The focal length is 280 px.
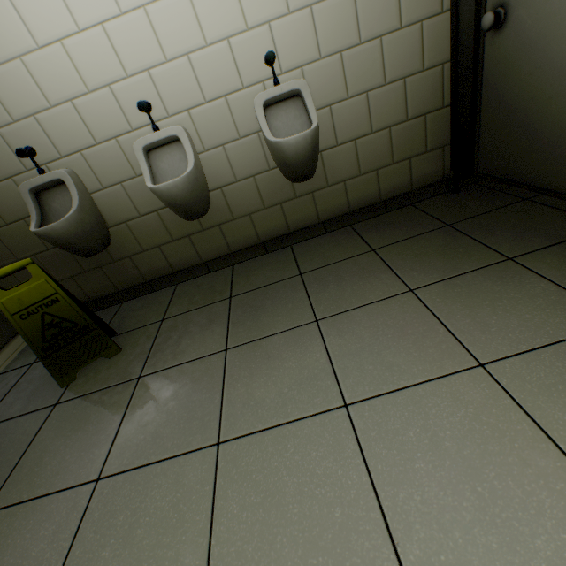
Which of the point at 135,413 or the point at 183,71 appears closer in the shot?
the point at 135,413

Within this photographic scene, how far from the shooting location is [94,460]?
1180mm

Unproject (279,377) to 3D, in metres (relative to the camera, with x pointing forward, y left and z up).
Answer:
(1.24, 0.01, -0.41)

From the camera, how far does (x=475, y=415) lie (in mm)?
881

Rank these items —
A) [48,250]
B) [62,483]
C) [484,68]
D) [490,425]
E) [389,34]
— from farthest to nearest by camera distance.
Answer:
[48,250] → [389,34] → [484,68] → [62,483] → [490,425]

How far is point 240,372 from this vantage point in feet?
4.37

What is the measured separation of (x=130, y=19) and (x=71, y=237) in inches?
50.6

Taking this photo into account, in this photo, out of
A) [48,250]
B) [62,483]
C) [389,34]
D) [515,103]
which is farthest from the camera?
[48,250]

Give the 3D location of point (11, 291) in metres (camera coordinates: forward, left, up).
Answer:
(1.49, 1.43, -0.04)

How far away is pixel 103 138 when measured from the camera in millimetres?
1803

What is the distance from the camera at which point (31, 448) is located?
4.40 feet

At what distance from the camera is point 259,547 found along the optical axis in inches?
30.6

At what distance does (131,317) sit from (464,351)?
212cm

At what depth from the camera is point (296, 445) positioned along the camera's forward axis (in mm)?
974

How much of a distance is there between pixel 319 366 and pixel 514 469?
0.67 metres

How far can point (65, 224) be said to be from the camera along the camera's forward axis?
174 centimetres

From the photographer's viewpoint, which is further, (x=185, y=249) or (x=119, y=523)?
(x=185, y=249)

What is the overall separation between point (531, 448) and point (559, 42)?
61.9 inches

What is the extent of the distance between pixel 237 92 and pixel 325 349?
5.36ft

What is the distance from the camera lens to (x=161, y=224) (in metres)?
2.12

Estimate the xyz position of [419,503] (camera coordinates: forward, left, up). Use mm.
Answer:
(750, -362, -585)

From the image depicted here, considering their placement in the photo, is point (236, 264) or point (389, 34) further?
point (236, 264)

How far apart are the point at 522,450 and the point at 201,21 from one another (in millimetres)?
2353
